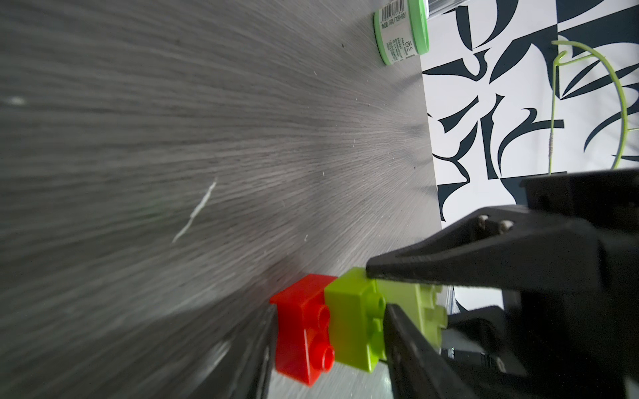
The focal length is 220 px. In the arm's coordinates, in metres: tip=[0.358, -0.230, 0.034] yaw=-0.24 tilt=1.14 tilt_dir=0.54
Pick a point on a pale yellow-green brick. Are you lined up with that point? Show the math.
Pale yellow-green brick: pixel (420, 303)
Spot straight below the gripper: (323, 319)
Error right in the picture ≈ 0.017 m
Error up in the picture ≈ 0.007 m
Picture right, in the arm's axes = (cos(yaw), sin(yaw)) = (cos(-0.24), sin(-0.24)) = (0.971, -0.238)
Picture up, in the arm's axes = (-sin(yaw), cos(yaw)) = (0.238, 0.971)
Move = error right × picture right + error up × picture up = 0.017 × (0.971, -0.238) + 0.007 × (0.238, 0.971) = (0.018, 0.003) m
New position = tip + move = (0.358, -0.230) + (0.018, 0.003) = (0.376, -0.227) m
Distance to move = √(0.018² + 0.003²) = 0.018 m
Lined up (within 0.02 m)? 0.018 < 0.02, so yes
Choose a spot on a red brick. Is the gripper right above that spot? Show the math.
Red brick: pixel (304, 339)
Spot straight below the gripper: (323, 319)
Error right in the picture ≈ -0.012 m
Error up in the picture ≈ -0.004 m
Picture right, in the arm's axes = (cos(yaw), sin(yaw)) = (cos(-0.24), sin(-0.24)) = (0.971, -0.238)
Picture up, in the arm's axes = (-sin(yaw), cos(yaw)) = (0.238, 0.971)
Move = error right × picture right + error up × picture up = -0.012 × (0.971, -0.238) + (-0.004) × (0.238, 0.971) = (-0.013, -0.001) m
New position = tip + move = (0.358, -0.230) + (-0.013, -0.001) = (0.345, -0.231) m
Distance to move = √((-0.013)² + (-0.001)²) = 0.013 m
Lined up (within 0.02 m)? 0.013 < 0.02, so yes
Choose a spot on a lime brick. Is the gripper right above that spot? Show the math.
Lime brick: pixel (356, 328)
Spot straight below the gripper: (323, 319)
Error right in the picture ≈ 0.001 m
Error up in the picture ≈ -0.002 m
Picture right, in the arm's axes = (cos(yaw), sin(yaw)) = (cos(-0.24), sin(-0.24)) = (0.971, -0.238)
Picture up, in the arm's axes = (-sin(yaw), cos(yaw)) = (0.238, 0.971)
Move = error right × picture right + error up × picture up = 0.001 × (0.971, -0.238) + (-0.002) × (0.238, 0.971) = (0.000, -0.002) m
New position = tip + move = (0.358, -0.230) + (0.000, -0.002) = (0.358, -0.232) m
Distance to move = √(0.000² + (-0.002)²) = 0.002 m
Lined up (within 0.02 m)? 0.002 < 0.02, so yes
